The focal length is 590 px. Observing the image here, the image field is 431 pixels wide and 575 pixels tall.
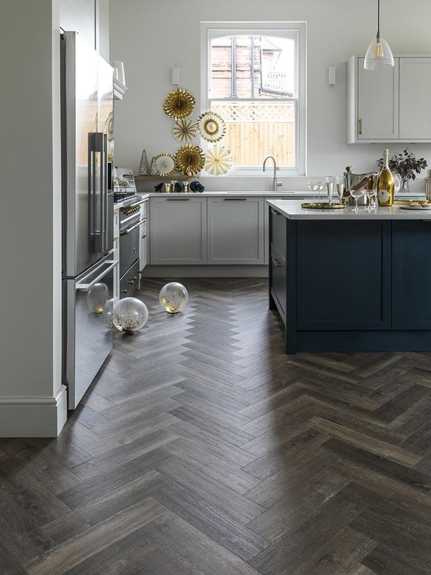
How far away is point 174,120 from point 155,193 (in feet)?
3.21

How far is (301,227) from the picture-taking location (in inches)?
135

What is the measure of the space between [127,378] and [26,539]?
1.47 meters

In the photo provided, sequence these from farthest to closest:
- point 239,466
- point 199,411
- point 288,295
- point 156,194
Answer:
point 156,194, point 288,295, point 199,411, point 239,466

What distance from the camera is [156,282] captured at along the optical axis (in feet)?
20.2

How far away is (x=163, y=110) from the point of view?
22.0 ft

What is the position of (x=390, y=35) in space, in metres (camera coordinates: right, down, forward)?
(1.96, -2.82, 6.64)

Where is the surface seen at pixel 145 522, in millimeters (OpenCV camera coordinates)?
(-209, 700, 1769)

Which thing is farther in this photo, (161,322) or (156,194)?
(156,194)

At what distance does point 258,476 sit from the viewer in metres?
2.05

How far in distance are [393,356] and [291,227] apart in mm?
969

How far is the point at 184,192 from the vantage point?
6.50 metres

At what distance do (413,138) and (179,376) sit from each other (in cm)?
454

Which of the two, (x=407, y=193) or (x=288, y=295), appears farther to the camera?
(x=407, y=193)

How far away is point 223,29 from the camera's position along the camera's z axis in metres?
6.68

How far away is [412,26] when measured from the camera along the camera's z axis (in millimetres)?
6625

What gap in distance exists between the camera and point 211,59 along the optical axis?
676cm

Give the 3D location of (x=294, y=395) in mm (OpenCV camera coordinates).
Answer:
(382, 519, 2857)

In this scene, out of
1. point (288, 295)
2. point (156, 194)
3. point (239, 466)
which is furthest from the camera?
point (156, 194)

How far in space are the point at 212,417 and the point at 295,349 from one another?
110 cm

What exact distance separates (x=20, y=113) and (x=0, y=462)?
1306 millimetres

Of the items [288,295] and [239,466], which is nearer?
[239,466]

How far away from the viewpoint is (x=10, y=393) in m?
2.39
